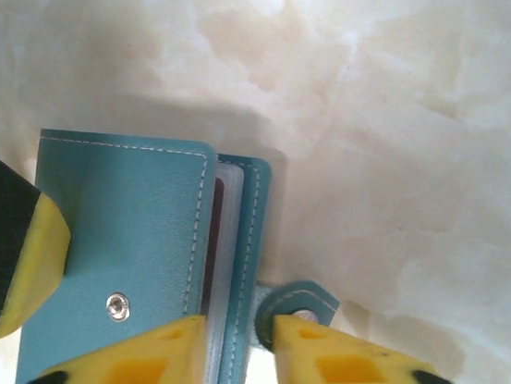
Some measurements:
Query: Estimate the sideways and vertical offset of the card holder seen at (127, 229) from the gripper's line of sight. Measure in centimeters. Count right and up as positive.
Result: [-3.4, +1.6]
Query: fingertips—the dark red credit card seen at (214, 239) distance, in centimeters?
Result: 2.9
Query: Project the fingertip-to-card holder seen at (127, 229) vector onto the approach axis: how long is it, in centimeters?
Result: 2.6
